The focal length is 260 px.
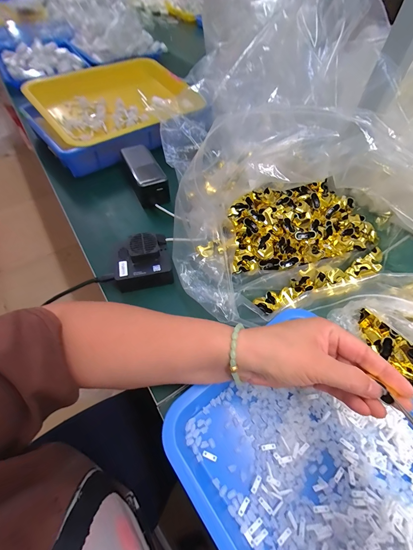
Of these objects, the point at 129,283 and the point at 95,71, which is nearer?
the point at 129,283

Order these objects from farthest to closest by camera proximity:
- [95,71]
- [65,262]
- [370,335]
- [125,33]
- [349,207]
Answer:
[65,262] > [125,33] > [95,71] > [349,207] > [370,335]

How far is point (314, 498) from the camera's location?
24.4 centimetres

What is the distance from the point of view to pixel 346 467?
10.03 inches

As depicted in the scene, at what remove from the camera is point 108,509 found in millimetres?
248

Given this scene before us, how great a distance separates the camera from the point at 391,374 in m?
0.217

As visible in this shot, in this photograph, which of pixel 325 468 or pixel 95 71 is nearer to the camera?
pixel 325 468

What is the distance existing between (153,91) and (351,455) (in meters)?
0.907

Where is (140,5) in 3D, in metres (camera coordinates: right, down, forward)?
(-0.312, -1.274, 1.183)

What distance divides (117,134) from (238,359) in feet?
1.602

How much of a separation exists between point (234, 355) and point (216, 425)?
0.323 ft

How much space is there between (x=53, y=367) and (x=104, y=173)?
416 mm

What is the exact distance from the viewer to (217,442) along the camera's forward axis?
0.269 meters

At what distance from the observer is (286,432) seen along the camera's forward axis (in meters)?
0.266

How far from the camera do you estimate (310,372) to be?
218mm

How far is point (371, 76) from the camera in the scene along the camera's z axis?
0.338 metres

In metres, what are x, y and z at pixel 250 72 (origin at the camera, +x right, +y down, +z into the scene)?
(0.076, -0.346, 0.428)

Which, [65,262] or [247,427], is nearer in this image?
[247,427]

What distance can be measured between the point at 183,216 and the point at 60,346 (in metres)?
0.211

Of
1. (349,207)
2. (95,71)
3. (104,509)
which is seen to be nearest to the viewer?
(104,509)

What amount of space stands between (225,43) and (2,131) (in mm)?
1567

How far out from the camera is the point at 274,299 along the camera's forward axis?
354mm

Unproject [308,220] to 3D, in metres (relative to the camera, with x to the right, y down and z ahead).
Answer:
(0.164, -0.087, 0.407)
